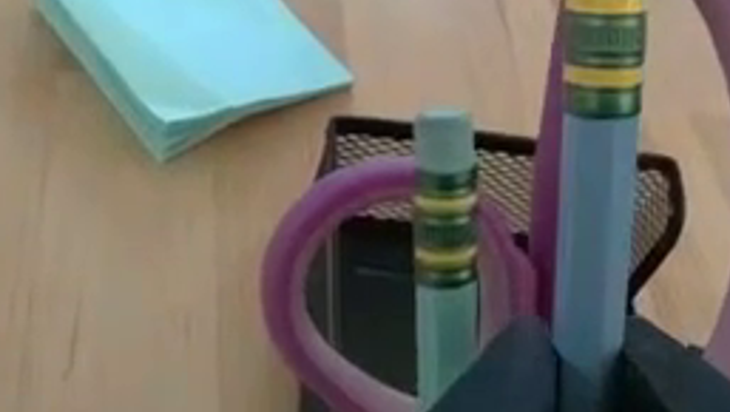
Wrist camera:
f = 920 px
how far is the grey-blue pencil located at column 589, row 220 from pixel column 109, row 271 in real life Just about 19.3 cm.
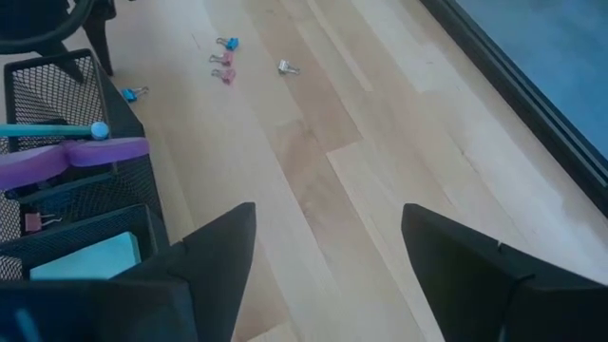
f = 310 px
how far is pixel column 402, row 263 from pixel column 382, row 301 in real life Just about 3.7 cm.
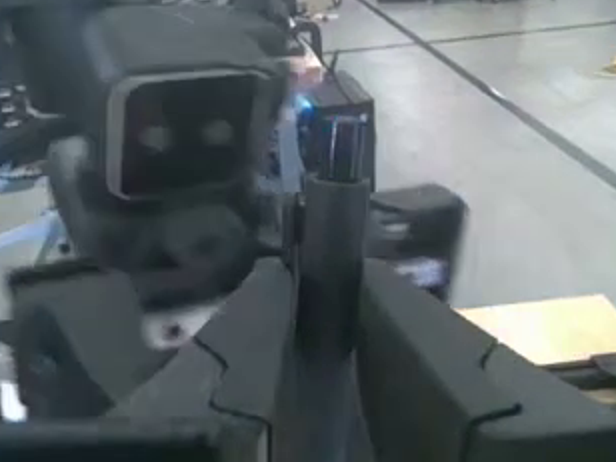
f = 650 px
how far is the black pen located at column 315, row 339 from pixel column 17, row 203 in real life Just about 303.3 cm.
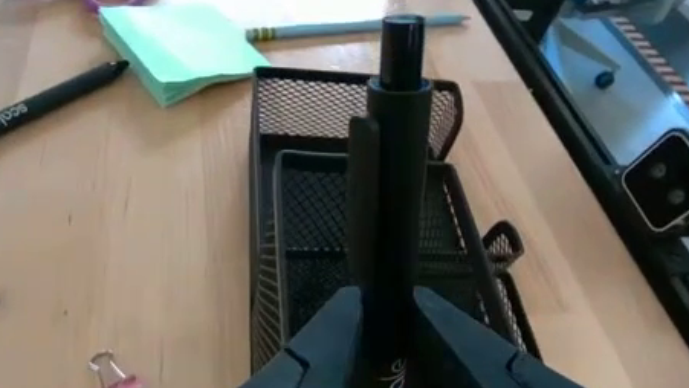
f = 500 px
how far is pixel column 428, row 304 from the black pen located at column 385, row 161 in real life Just about 2.9 cm.
